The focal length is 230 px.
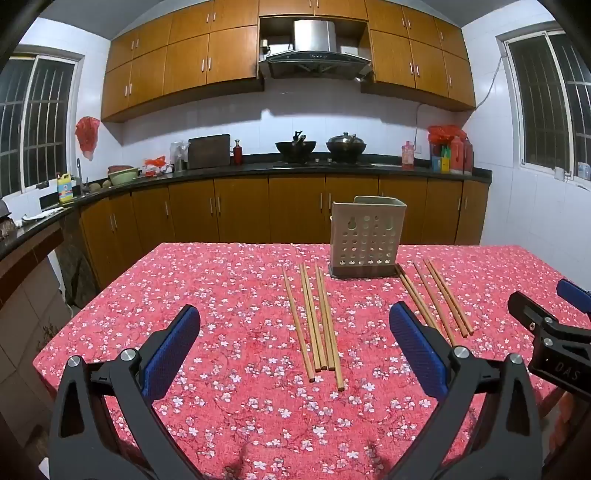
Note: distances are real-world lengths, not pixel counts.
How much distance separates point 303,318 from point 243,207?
1.322m

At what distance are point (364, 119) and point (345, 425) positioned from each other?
7.254ft

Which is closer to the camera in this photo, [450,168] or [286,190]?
[286,190]

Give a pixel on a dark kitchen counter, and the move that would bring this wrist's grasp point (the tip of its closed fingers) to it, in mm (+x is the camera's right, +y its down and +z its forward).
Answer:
[258, 168], offset (-253, -530, 1390)

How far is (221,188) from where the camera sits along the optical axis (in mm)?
1490

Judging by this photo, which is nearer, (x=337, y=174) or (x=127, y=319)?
(x=127, y=319)

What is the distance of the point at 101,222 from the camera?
114.9 cm

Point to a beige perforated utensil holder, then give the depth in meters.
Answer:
(365, 236), 0.394 meters

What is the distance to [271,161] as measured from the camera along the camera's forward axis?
190.7cm

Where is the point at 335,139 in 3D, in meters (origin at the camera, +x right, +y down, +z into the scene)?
(0.320, -0.781, 1.635)

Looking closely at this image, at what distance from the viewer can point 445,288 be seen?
36.1 cm

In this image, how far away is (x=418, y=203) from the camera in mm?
1545

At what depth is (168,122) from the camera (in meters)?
1.811

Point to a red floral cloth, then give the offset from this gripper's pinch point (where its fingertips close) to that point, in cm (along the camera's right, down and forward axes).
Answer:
(236, 406), offset (-5.9, 13.5, 5.1)

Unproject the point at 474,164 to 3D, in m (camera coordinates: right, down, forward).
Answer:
(1.774, -0.748, 1.641)

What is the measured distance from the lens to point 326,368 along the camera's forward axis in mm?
230

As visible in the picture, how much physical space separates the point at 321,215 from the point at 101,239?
159.0 centimetres

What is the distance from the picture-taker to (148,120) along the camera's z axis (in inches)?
70.31

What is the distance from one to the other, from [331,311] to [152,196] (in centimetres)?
169.4

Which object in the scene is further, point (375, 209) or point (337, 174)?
point (337, 174)
